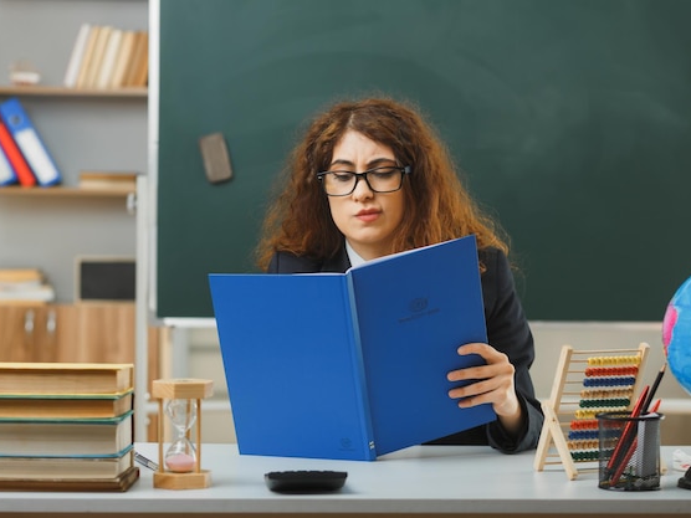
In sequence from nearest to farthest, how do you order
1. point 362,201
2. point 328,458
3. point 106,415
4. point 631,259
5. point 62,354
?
1. point 106,415
2. point 328,458
3. point 362,201
4. point 631,259
5. point 62,354

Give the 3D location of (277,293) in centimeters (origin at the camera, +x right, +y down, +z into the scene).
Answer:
(-11, 5, 166)

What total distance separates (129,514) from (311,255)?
3.38 feet

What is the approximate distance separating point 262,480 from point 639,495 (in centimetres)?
54

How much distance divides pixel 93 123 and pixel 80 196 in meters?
0.34

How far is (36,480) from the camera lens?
1445mm

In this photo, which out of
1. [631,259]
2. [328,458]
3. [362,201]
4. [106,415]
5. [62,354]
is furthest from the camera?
[62,354]

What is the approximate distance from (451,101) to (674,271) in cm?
93

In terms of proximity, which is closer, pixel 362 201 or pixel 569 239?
pixel 362 201

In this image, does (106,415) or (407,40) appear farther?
(407,40)

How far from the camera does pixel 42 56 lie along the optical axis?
480 centimetres

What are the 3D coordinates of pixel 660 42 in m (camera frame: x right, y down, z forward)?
(1.05, -0.72, 3.51)

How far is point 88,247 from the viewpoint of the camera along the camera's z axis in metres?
4.86

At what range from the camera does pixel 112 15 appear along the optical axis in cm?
481

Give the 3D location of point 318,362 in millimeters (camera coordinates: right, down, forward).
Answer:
(-42, 164, 1670)

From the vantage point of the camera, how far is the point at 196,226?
11.5 feet

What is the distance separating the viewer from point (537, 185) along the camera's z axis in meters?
3.51

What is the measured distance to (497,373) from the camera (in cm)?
176

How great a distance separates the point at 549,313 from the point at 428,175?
1.23 metres

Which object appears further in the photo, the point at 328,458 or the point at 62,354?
the point at 62,354

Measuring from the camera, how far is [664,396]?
3.81m

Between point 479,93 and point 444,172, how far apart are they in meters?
1.11

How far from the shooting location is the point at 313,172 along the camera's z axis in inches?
97.8
